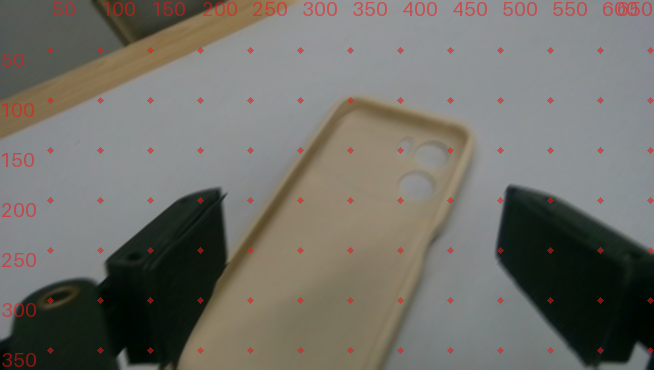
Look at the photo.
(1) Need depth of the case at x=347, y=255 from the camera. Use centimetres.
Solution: Roughly 15.7cm from the viewpoint.
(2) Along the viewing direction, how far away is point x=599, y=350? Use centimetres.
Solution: Maybe 6.6cm.
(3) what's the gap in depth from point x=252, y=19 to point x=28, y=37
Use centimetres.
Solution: 68.4cm farther.
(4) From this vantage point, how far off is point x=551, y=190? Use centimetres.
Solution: Approximately 15.9cm.
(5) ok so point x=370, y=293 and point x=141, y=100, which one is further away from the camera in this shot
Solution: Point x=141, y=100 lies farther out.
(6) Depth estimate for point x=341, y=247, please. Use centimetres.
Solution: Around 15.9cm.
